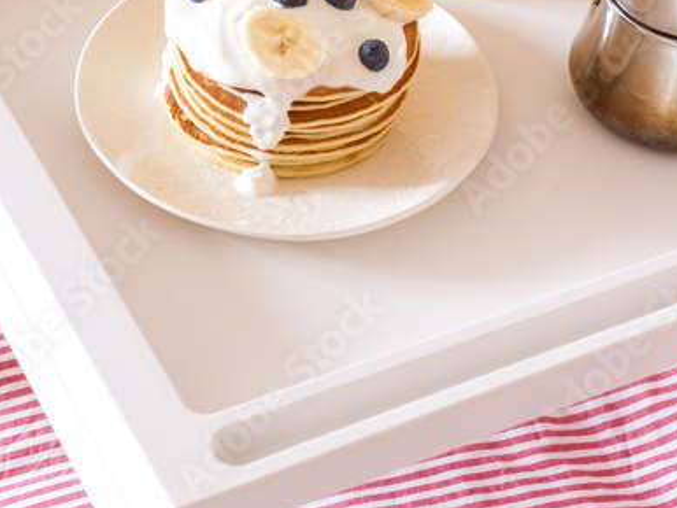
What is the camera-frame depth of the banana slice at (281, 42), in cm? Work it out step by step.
Edge pixels: (239, 41), (322, 41)
Actual size across the line of sight ≈ 4.2 cm
Size in the image = 322 - 239 = 83 px
Focal length ≈ 1590 px
Depth = focal length · actual size / size in the image = 1590 · 4.2 / 83 = 80.5 cm
